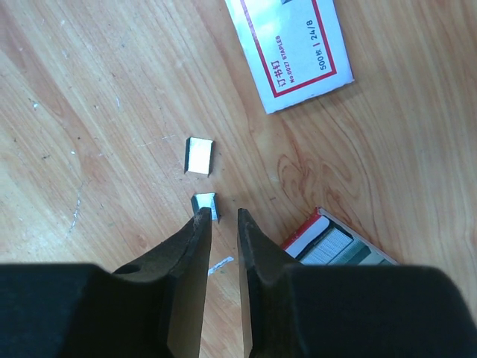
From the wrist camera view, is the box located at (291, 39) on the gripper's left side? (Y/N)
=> N
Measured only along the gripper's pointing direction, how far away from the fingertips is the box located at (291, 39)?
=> Roughly 3.3 cm
